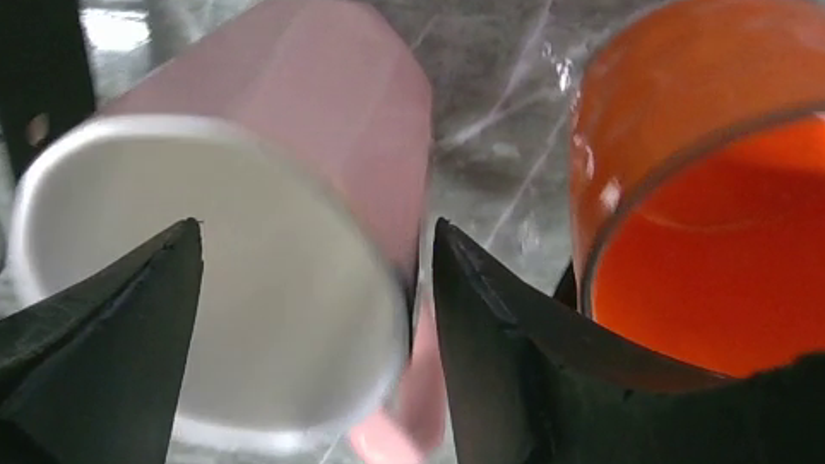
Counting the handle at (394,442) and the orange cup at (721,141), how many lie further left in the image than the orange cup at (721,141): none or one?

One.

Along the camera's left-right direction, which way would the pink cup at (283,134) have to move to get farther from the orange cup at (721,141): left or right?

Left.

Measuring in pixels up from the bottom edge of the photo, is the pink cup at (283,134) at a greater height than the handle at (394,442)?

Yes.

